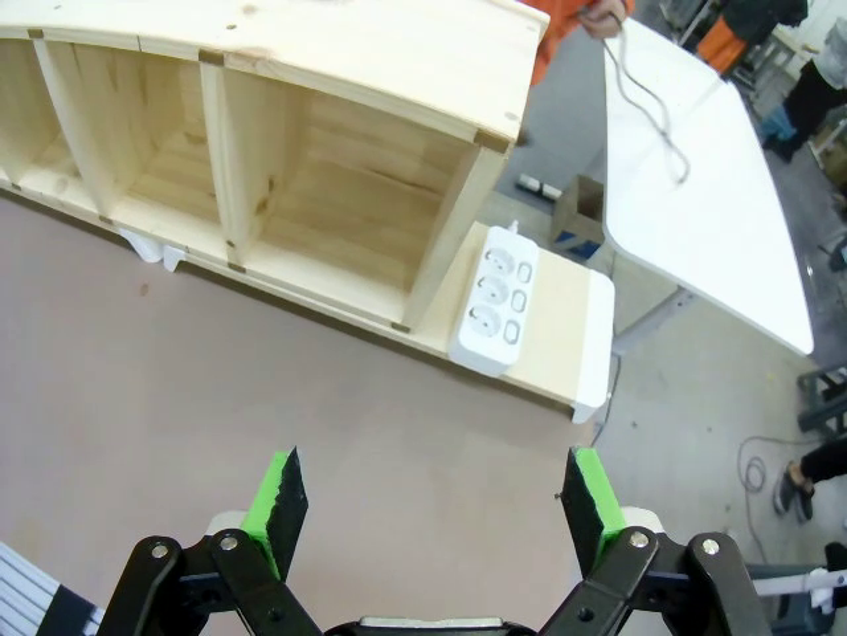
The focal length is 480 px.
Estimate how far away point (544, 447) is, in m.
0.558
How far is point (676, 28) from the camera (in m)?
3.578
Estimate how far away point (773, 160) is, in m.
3.154
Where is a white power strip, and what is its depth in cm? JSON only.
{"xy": [494, 293], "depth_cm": 52.1}
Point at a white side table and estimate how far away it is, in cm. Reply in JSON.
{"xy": [715, 225], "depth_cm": 87.7}
